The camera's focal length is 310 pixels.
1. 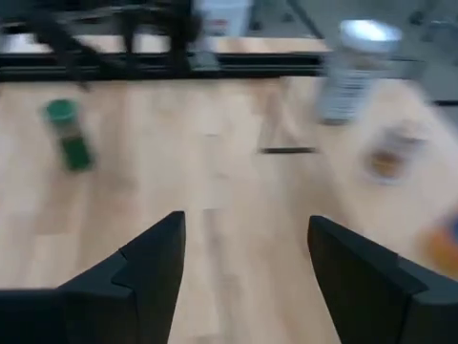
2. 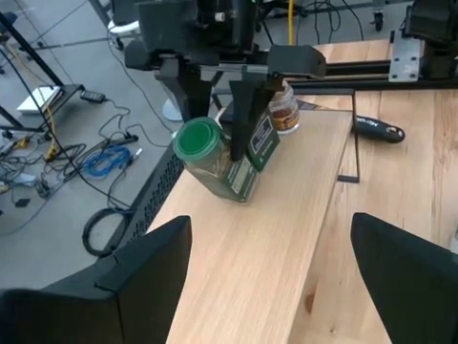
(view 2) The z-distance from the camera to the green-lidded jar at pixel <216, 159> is 279 millimetres.
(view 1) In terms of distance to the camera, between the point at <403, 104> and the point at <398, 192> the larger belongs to the point at <403, 104>.
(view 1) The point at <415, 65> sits 2455 millimetres from the camera.
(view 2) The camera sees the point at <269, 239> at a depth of 312 millimetres.
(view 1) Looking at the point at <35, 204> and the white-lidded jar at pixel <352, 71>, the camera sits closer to the white-lidded jar at pixel <352, 71>.
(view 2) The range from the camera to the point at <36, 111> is 2637 millimetres.
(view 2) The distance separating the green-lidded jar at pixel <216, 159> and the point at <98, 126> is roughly 2413 millimetres.
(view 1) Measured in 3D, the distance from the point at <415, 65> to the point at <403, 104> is 2478 millimetres.
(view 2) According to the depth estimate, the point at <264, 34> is 2532 millimetres from the camera.
